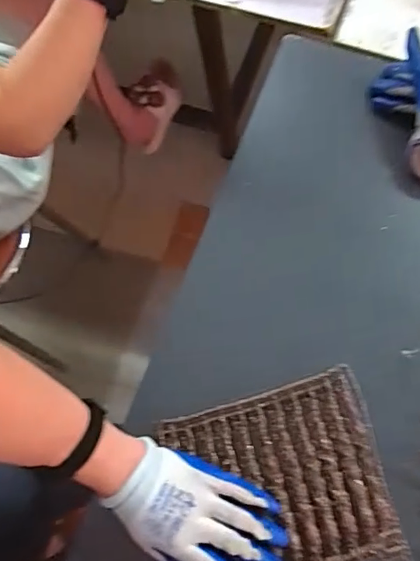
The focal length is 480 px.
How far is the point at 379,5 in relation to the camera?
2.278ft

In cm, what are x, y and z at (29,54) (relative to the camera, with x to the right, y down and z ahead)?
(-19.2, -24.2, 56.5)

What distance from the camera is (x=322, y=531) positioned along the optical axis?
1.488ft

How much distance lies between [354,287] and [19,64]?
0.50 metres

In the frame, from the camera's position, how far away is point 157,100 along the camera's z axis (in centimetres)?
126.0

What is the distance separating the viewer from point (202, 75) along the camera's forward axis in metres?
1.32

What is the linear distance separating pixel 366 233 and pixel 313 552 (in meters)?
0.40

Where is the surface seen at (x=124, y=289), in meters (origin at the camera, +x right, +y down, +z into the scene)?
(-0.240, 0.029, 1.437)

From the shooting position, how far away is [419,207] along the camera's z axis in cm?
60.2

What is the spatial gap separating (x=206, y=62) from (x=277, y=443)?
1.07m

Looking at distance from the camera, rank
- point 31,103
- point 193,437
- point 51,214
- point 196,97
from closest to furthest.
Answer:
point 193,437
point 31,103
point 51,214
point 196,97

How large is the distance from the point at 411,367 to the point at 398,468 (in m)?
0.12

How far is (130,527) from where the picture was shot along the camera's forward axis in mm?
470

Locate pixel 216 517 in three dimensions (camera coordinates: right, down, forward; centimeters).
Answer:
(0.7, 22.7, 45.3)

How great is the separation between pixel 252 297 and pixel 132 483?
348 mm

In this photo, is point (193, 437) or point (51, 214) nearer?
point (193, 437)

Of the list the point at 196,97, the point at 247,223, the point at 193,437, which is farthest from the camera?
the point at 196,97

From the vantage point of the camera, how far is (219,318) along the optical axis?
29.65 inches

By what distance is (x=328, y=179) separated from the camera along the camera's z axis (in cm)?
63.1

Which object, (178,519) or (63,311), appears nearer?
(178,519)

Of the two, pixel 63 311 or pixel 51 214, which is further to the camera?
pixel 63 311

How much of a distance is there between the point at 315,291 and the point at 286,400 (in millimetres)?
239

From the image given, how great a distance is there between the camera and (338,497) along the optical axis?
464mm
